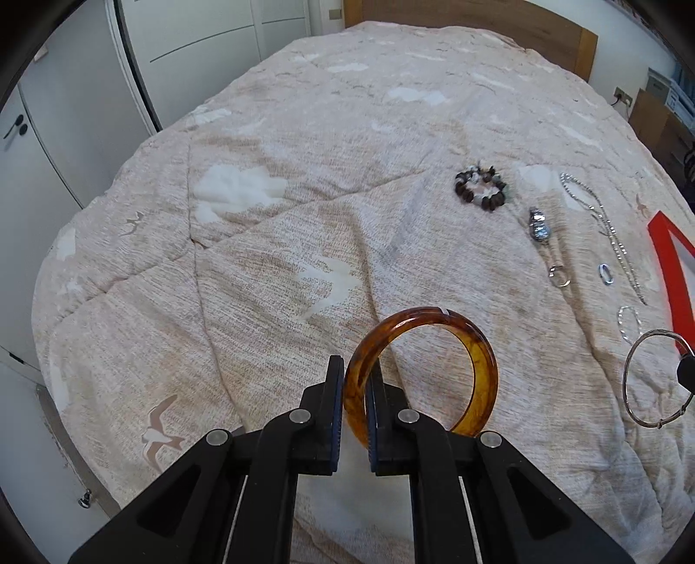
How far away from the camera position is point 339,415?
0.272ft

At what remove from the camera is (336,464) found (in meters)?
0.07

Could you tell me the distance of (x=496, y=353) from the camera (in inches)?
6.04

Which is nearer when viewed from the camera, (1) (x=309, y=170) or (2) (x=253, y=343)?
(2) (x=253, y=343)

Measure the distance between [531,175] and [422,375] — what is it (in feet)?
0.81

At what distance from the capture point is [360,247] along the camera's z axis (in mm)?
184

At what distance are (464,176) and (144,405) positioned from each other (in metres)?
0.31

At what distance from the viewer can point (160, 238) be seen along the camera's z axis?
203 millimetres

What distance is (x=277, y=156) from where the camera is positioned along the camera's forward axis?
0.23 meters

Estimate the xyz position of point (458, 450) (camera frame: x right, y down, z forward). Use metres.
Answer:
(0.031, 0.046, 0.065)

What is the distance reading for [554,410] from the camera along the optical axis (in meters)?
0.13

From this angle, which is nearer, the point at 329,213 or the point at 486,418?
the point at 486,418

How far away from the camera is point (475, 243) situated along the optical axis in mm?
185

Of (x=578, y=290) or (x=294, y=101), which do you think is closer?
(x=578, y=290)

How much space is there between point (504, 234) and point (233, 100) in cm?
51.7

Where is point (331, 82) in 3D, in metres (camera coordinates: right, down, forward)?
(-0.041, -0.397, 0.381)

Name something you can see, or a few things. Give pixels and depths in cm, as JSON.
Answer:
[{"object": "beige bird-print bed quilt", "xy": [269, 243], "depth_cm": 19.0}]

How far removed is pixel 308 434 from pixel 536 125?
0.53 metres
